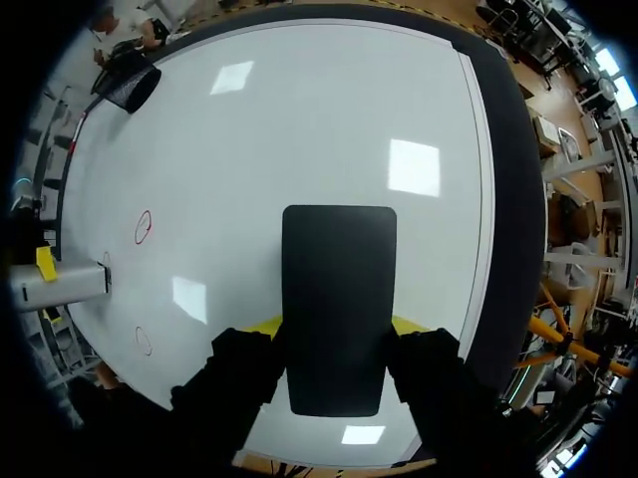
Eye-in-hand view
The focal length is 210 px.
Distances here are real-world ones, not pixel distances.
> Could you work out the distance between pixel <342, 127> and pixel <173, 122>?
About 19 centimetres.
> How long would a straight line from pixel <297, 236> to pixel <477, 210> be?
About 15 centimetres.
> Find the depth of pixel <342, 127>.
About 15 centimetres.
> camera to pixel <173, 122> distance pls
About 16 centimetres.
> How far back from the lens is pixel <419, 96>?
About 15 centimetres.
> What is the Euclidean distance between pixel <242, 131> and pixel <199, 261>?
About 12 centimetres.
